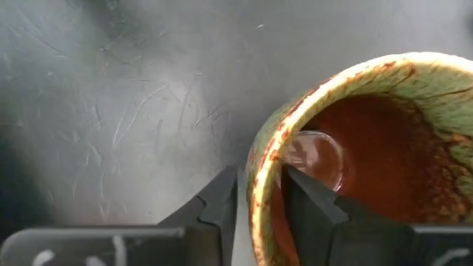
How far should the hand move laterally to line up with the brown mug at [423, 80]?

5.4 centimeters right

